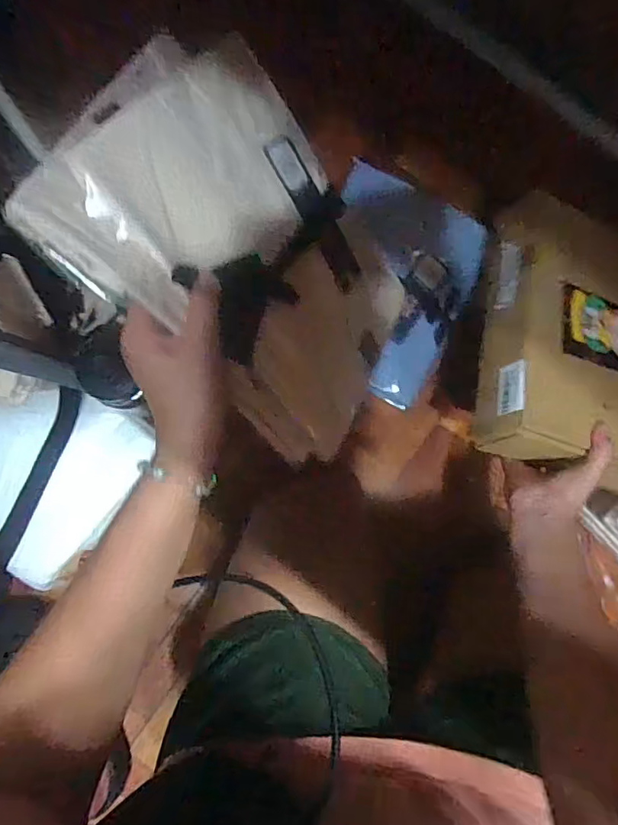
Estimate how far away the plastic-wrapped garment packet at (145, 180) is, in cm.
35.1
